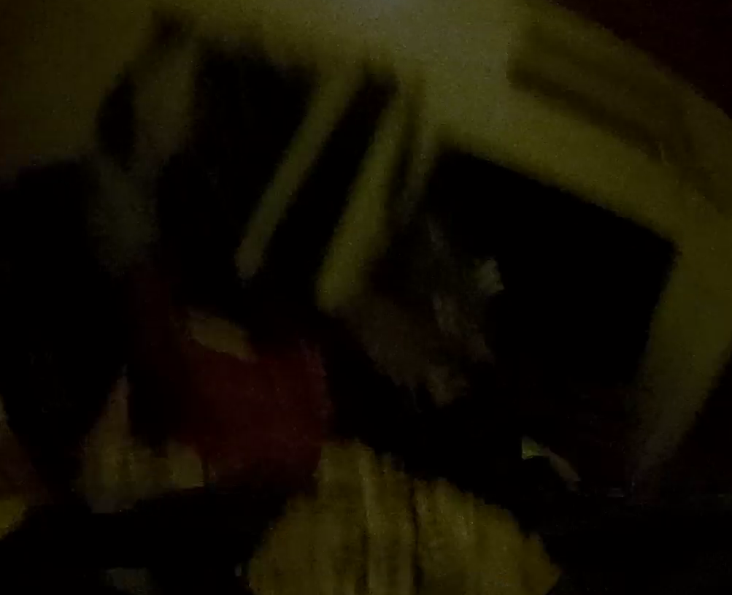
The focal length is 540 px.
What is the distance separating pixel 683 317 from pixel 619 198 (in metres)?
0.552

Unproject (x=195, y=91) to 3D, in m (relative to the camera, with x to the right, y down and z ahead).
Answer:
(-0.668, -0.807, 1.945)

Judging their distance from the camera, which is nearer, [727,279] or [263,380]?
[263,380]

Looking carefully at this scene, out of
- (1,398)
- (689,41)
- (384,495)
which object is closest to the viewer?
(1,398)

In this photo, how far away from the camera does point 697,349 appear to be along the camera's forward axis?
189.9 cm

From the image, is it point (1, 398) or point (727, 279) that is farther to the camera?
point (727, 279)

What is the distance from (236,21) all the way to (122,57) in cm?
52.6

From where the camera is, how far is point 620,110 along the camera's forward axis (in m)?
2.003

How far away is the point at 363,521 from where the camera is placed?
0.511 m

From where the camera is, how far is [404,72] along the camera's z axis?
81.12 inches

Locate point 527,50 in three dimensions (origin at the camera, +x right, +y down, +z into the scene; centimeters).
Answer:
(65.5, -104.2, 202.8)

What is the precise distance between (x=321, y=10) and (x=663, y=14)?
145.7cm

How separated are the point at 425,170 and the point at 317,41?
737 mm

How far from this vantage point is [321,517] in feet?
1.684

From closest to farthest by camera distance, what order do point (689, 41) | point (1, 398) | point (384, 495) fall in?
point (1, 398)
point (384, 495)
point (689, 41)

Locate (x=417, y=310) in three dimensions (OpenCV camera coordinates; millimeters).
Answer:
(187, 47, 1960)

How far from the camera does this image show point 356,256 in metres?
1.952

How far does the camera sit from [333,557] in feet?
1.596

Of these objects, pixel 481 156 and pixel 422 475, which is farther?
pixel 481 156

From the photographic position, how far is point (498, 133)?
204.1 cm

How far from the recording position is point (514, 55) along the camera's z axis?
6.667 ft

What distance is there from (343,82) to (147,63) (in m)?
0.831

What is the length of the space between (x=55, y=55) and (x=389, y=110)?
1.613 m
